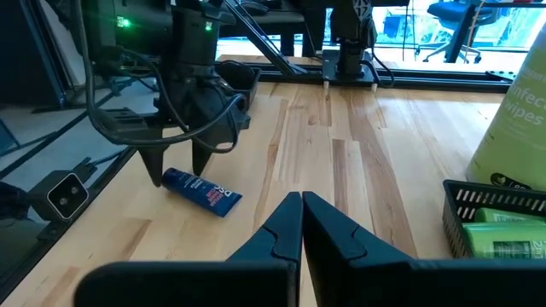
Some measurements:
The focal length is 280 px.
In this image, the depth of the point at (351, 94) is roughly 61 centimeters.
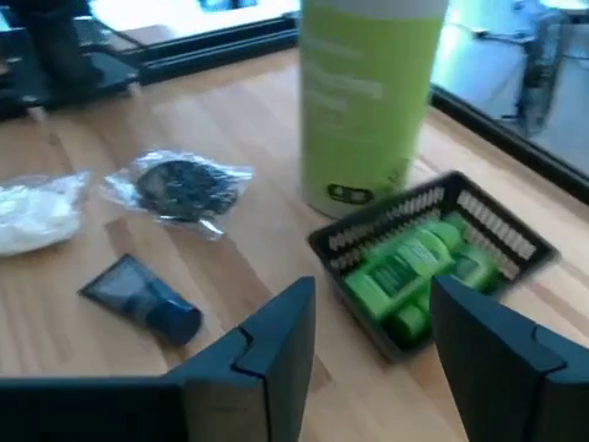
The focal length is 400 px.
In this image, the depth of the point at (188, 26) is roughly 64 centimeters.
